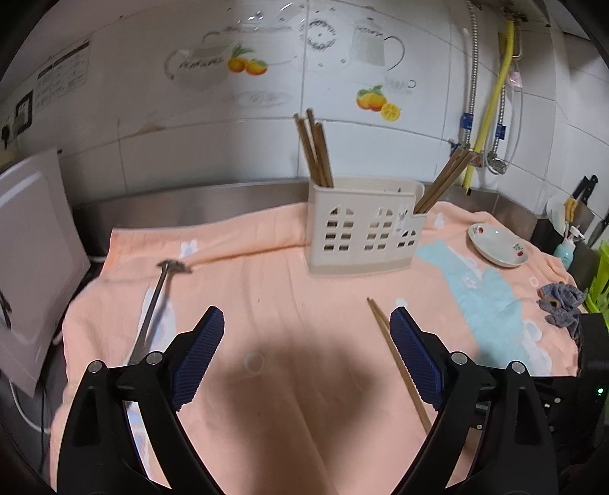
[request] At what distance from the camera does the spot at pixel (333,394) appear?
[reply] ~20.2cm.
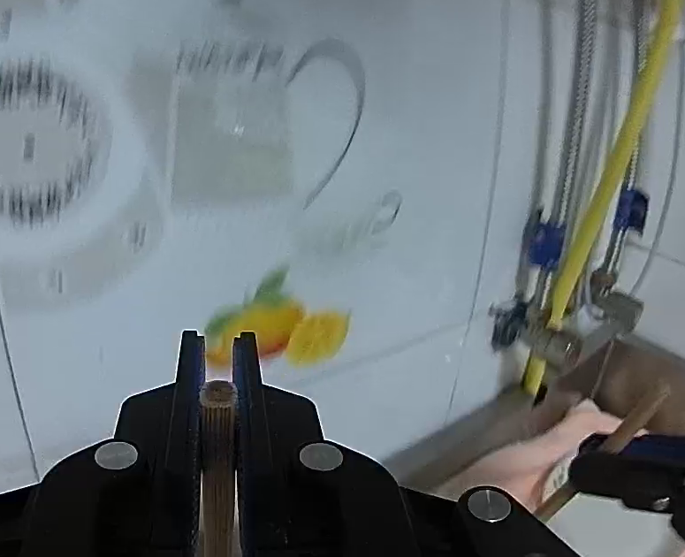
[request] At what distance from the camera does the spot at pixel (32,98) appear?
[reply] ~18.0cm.
